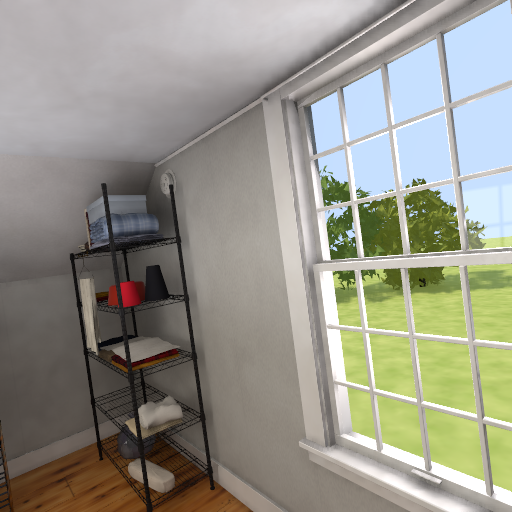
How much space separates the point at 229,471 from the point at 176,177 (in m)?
1.902

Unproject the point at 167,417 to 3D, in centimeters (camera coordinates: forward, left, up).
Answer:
(210.8, 53.9, -98.3)

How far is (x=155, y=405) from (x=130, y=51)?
1.970 meters

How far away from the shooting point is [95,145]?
1.946 m

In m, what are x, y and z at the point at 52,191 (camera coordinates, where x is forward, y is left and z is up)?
(2.246, 1.320, 0.418)

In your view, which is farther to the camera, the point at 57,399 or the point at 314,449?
the point at 57,399

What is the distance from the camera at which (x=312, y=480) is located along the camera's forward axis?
5.312ft

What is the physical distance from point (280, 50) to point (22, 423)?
3.200 metres

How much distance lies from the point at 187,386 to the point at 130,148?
166.9 cm

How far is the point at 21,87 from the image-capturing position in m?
1.249

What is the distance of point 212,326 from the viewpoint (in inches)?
84.55

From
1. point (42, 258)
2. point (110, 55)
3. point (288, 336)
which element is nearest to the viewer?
point (110, 55)

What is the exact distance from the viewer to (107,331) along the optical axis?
3.187m

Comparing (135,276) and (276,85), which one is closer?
(276,85)

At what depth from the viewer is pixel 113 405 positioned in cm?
317.7

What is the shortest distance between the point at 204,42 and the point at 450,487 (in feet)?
5.489

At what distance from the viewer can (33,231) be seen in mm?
2443

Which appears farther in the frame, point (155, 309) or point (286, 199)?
point (155, 309)

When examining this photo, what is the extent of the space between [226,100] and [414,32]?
79.7cm

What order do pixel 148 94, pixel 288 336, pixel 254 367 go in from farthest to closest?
pixel 254 367 > pixel 288 336 > pixel 148 94

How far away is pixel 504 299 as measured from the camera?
18.706 meters

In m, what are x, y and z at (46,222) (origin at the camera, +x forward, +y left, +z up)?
(2.432, 1.472, 0.235)

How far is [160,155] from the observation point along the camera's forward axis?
229.3 cm
